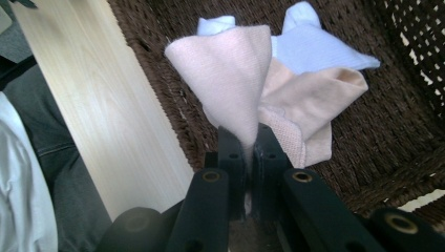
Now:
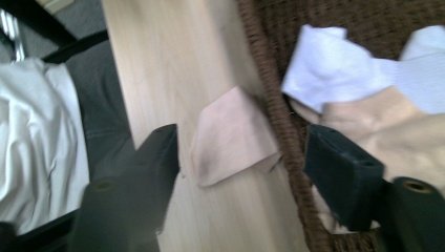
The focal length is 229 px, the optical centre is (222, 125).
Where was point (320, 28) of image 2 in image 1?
[213, 19]
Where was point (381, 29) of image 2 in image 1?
[264, 11]
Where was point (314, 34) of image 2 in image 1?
[208, 24]
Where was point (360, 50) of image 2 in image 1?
[247, 32]
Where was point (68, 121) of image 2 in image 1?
[17, 144]
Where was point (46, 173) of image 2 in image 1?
[4, 197]
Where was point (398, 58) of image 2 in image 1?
[280, 33]
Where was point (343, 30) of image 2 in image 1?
[232, 18]
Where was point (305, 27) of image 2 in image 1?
[201, 20]
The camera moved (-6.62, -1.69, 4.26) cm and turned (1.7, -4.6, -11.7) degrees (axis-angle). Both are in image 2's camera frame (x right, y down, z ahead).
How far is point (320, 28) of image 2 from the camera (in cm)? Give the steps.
Match in image 1: (213, 19)
Lens distortion: small
Corrected for the turn = (213, 19) rotated by (-1.7, 4.6, 11.7) degrees = (252, 29)
Shift in x = 252 − 320 = -68 px
Pixels from centre = 252 − 222 = 30 px
Depth = (focal length × move right − pixels from centre × move ahead) ÷ shift = (229 × (-6.62) − 30 × 4.26) ÷ (-68) = (-1515.98 − 127.8) ÷ (-68) = -1643.78 ÷ (-68) = 24.2 cm
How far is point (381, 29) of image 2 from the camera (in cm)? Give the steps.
Match in image 1: (264, 11)
Lens distortion: small
Corrected for the turn = (264, 11) rotated by (-1.7, 4.6, 11.7) degrees = (304, 30)
Shift in x = 304 − 381 = -77 px
Pixels from centre = 304 − 222 = 82 px
Depth = (focal length × move right − pixels from centre × move ahead) ÷ shift = (229 × (-6.62) − 82 × 4.26) ÷ (-77) = (-1515.98 − 349.32) ÷ (-77) = -1865.3 ÷ (-77) = 24.2 cm
